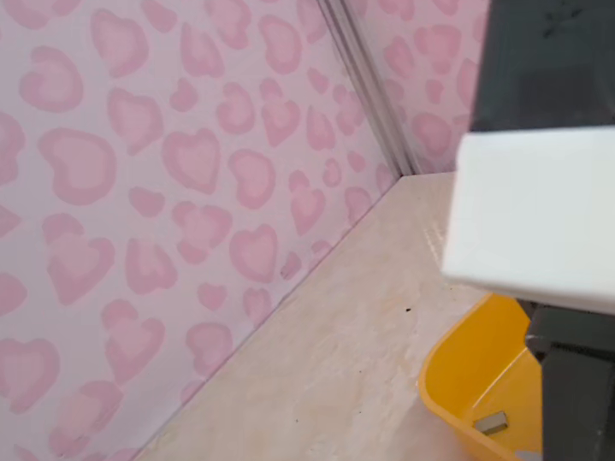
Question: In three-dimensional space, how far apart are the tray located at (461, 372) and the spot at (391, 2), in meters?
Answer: around 0.56 m

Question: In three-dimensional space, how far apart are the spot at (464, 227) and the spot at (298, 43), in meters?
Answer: around 0.81 m

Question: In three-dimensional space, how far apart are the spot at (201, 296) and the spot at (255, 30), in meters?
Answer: around 0.32 m

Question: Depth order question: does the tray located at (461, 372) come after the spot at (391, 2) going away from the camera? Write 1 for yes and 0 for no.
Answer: 0

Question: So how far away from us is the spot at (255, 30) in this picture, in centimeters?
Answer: around 81 cm

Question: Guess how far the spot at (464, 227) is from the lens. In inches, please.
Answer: around 3 in

